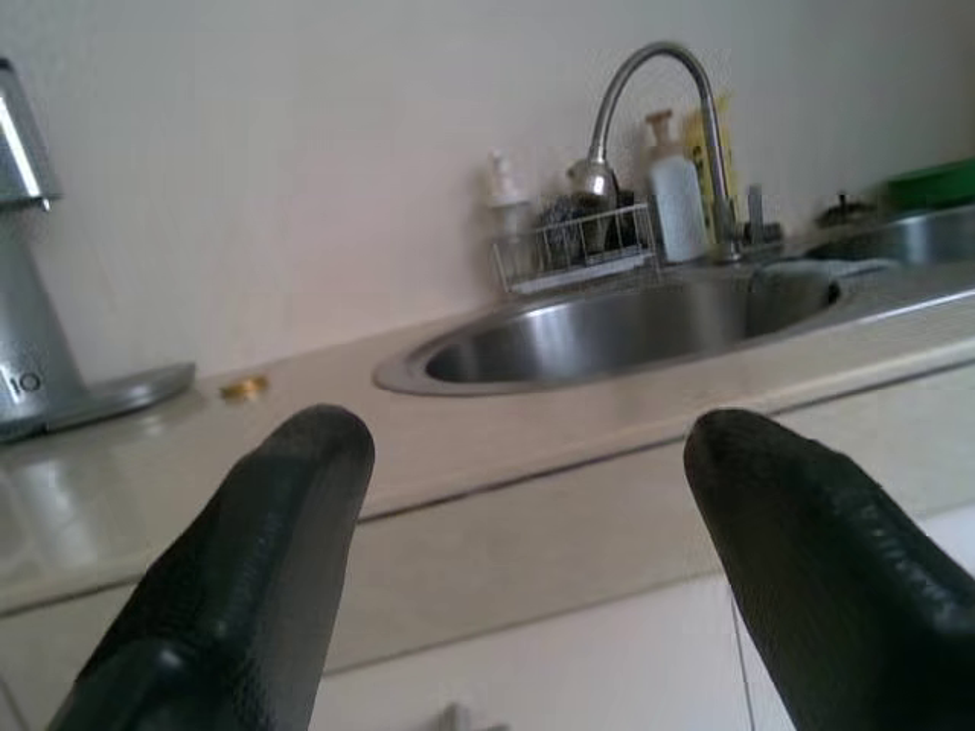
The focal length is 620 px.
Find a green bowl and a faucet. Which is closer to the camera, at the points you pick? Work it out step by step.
Green bowl: pixel (942, 186), depth ≈ 76.4 cm
Faucet: pixel (594, 178), depth ≈ 57.1 cm
Compare the depths: 57.1 < 76.4
Closer to the camera: faucet
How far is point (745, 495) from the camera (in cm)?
8.3
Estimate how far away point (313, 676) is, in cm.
7.5
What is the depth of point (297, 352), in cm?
83.1
